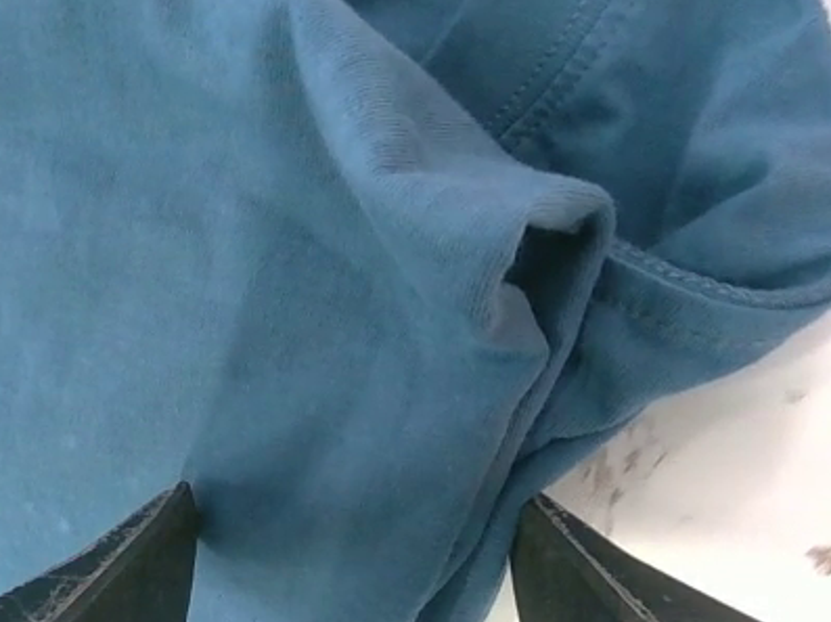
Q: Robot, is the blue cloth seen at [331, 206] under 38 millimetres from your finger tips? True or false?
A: False
